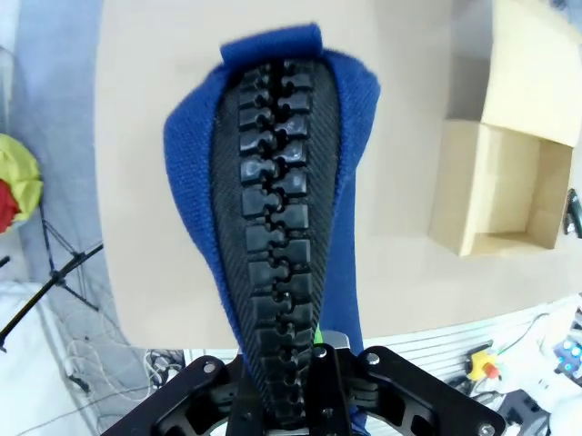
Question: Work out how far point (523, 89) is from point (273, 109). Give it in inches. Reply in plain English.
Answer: Around 17.1 in.

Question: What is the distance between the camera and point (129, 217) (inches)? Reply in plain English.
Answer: Roughly 15.8 in.

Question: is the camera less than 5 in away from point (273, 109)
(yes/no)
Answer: Yes.

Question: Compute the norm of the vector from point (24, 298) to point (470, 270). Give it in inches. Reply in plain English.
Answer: Just about 74.1 in.

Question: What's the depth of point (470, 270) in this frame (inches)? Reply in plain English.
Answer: 20.7 in, roughly.

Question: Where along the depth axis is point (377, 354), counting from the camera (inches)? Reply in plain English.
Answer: Roughly 4.1 in.

